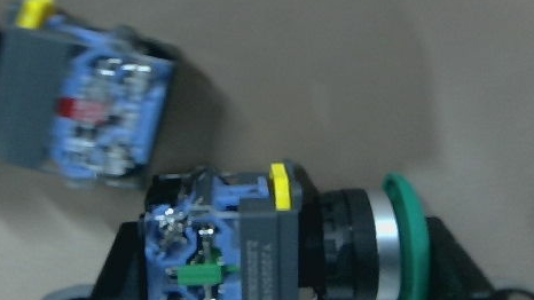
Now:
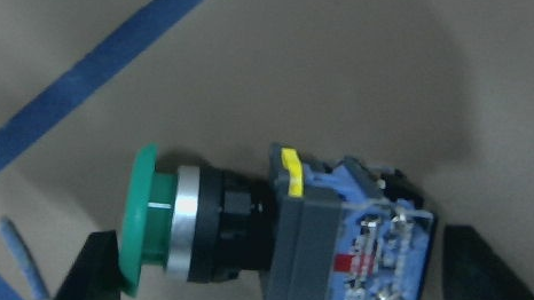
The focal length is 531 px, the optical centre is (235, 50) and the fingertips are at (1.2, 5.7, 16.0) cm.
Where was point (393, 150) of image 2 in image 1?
[184, 34]
